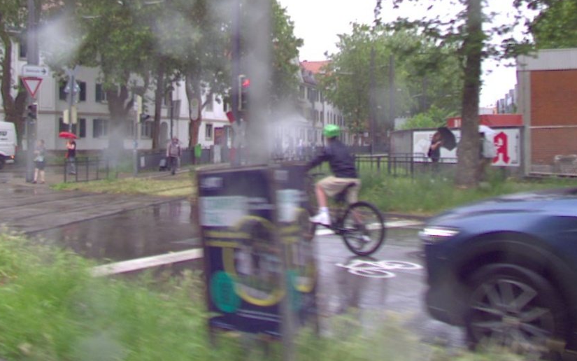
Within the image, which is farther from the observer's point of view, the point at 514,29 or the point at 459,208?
the point at 514,29

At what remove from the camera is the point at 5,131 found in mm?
36558

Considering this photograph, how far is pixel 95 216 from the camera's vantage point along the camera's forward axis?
41.9 feet

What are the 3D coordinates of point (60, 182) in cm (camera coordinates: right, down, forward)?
(-755, 8, 2265)

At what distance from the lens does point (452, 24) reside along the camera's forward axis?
51.5 feet

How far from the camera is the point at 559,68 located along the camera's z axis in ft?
95.1

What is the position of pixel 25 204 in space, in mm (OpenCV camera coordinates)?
(-5946, 532, 15423)

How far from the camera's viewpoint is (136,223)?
457 inches

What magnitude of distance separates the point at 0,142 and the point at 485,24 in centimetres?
2920

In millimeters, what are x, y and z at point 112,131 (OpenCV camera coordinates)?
(-12272, -3256, 47570)

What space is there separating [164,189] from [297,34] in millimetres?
41750

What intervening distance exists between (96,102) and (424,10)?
46.3m

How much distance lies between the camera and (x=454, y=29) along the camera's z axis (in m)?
16.0

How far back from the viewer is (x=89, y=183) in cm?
2196

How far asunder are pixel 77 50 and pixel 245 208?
17.5m

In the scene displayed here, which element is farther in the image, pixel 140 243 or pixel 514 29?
pixel 140 243

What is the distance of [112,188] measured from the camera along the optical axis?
20504 mm

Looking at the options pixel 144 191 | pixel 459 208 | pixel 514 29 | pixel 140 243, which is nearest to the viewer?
pixel 459 208

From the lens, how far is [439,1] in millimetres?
15660

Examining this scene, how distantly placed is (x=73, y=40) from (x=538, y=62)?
66.2ft

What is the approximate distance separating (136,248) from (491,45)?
59.6 ft

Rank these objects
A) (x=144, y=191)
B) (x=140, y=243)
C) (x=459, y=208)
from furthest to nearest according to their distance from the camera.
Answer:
(x=140, y=243) → (x=144, y=191) → (x=459, y=208)
